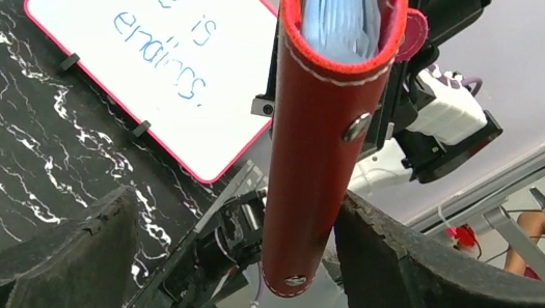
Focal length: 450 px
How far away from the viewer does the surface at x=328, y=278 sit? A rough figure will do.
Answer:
I'd estimate 36 inches.
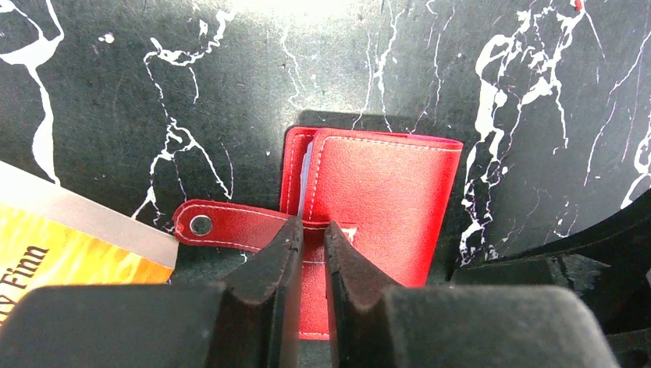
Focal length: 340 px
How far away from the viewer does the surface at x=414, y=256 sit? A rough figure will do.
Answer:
I'd estimate 7 inches.
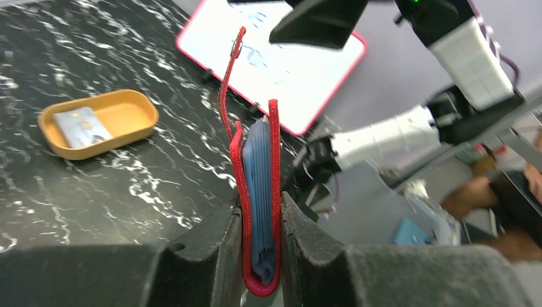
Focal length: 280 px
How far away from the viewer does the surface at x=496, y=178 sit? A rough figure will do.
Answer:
I'd estimate 46 inches.
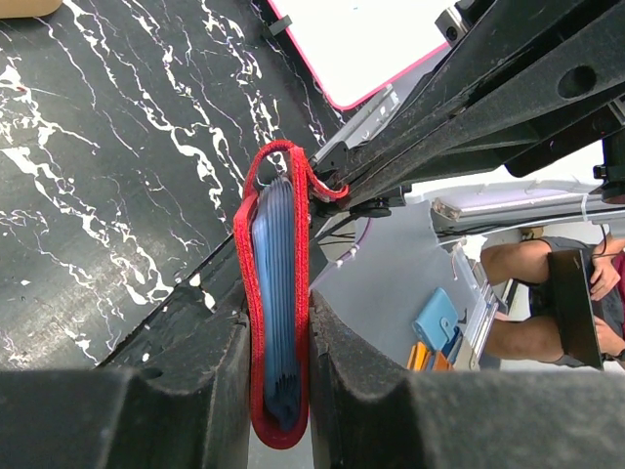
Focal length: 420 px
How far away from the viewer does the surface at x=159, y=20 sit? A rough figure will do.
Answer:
I'd estimate 18 inches.
